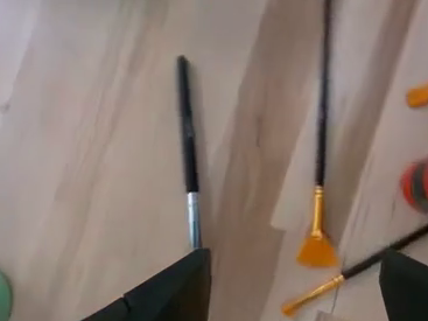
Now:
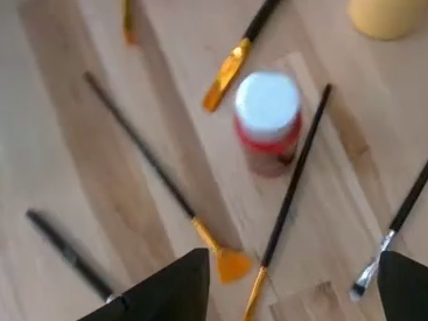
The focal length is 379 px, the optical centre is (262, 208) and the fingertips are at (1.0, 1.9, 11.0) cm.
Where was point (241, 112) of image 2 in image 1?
out of view
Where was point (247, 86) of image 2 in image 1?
out of view
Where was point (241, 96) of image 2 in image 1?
out of view
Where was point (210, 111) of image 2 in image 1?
[409, 105]
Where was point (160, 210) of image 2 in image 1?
[296, 151]
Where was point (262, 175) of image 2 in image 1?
[406, 199]
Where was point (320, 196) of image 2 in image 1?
out of view
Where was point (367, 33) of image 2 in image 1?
out of view
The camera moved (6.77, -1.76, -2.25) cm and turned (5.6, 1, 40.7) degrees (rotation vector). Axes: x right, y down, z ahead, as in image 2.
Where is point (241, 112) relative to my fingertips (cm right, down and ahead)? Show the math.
Same point in image 1: out of view, so can't triangulate
Depth by eye ≈ 16.1 cm
Right of the camera = (x − centre x) × depth / focal length = (241 − 262) × 16.1 / 379 = -0.9 cm
Down from the camera = (y − centre y) × depth / focal length = (112 − 208) × 16.1 / 379 = -4.1 cm
From the fingertips = (right, down, depth) − fingertips = (-0.9, -4.1, 16.1) − (1.0, 1.9, 11.0) = (-1.9, -6.0, 5.1) cm
Is that point where the fingertips would close? no
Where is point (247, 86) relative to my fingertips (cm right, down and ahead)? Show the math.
Same point in image 1: out of view, so can't triangulate
Depth by eye ≈ 16.1 cm
Right of the camera = (x − centre x) × depth / focal length = (247 − 262) × 16.1 / 379 = -0.6 cm
Down from the camera = (y − centre y) × depth / focal length = (86 − 208) × 16.1 / 379 = -5.2 cm
From the fingertips = (right, down, depth) − fingertips = (-0.6, -5.2, 16.1) − (1.0, 1.9, 11.0) = (-1.6, -7.1, 5.1) cm
Is that point where the fingertips would close? no
